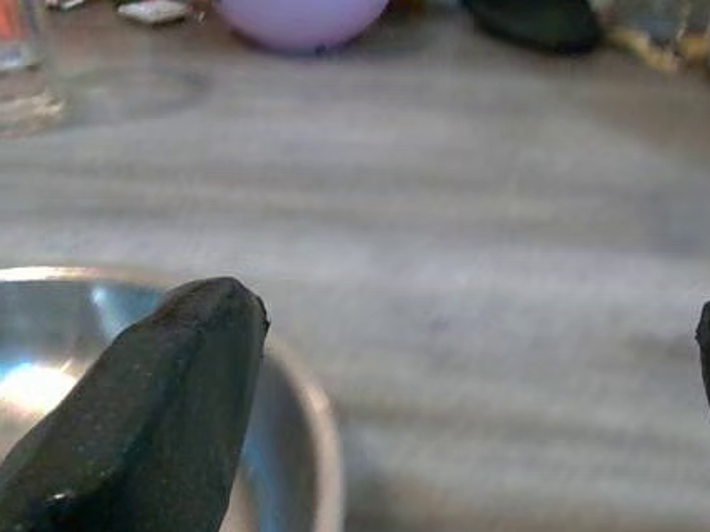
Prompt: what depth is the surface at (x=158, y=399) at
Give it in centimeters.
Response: 6.9 cm.

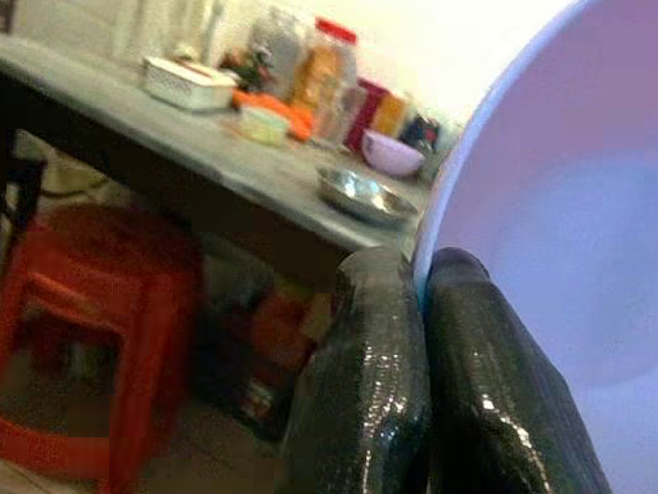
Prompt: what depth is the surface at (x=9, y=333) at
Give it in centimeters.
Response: 91.9 cm.

